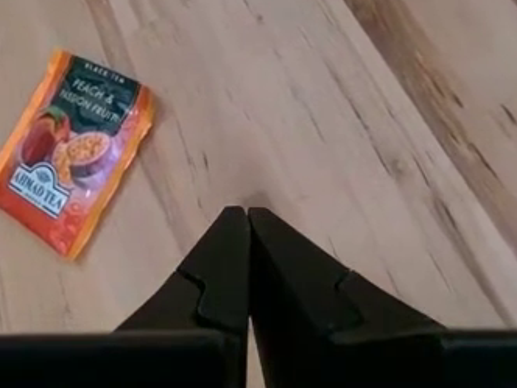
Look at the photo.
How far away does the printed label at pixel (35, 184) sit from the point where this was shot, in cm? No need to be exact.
22
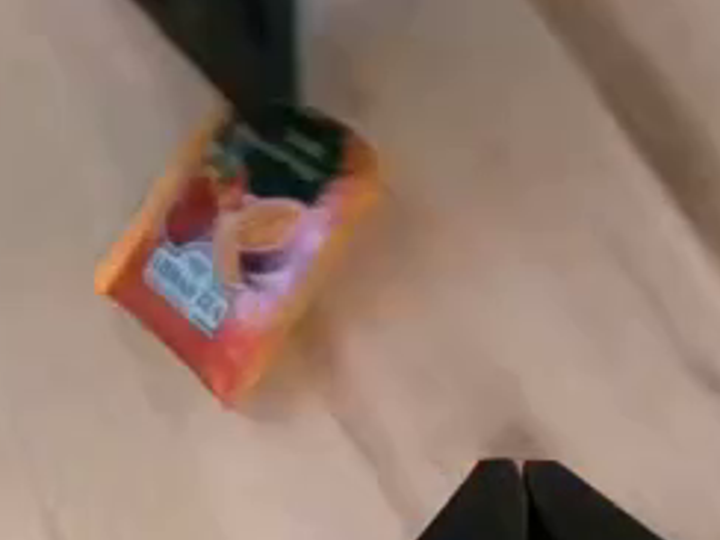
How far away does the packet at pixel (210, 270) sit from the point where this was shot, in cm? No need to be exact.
24
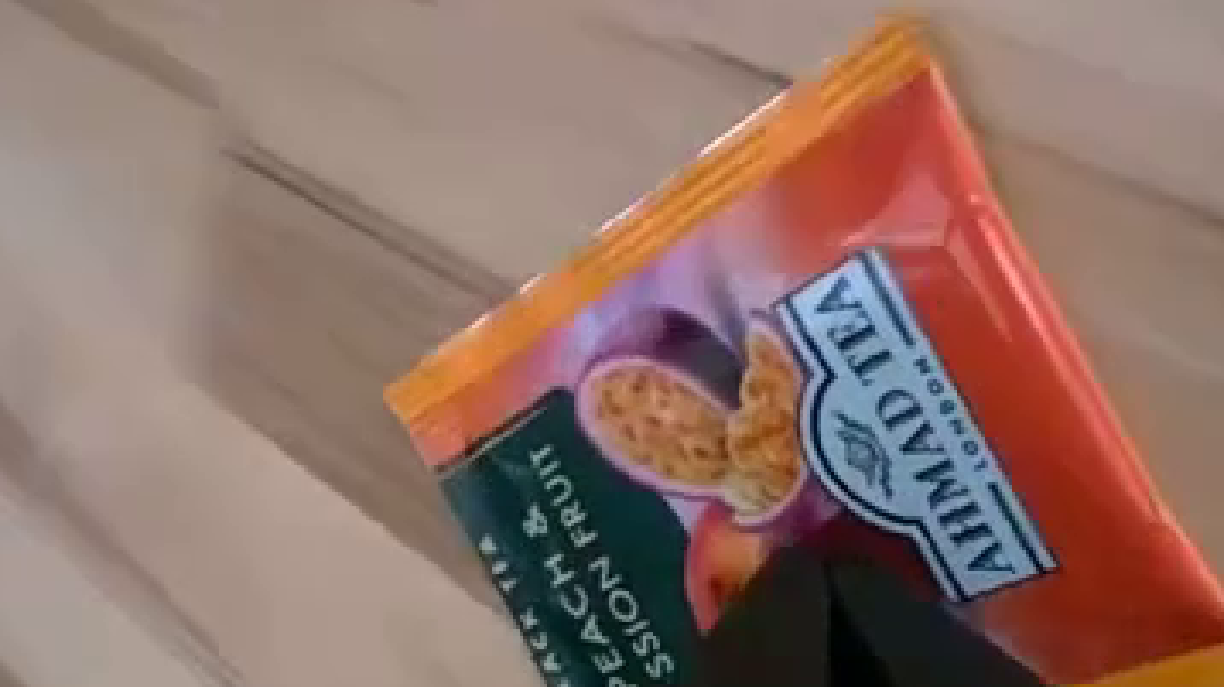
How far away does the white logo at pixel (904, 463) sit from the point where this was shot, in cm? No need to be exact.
10
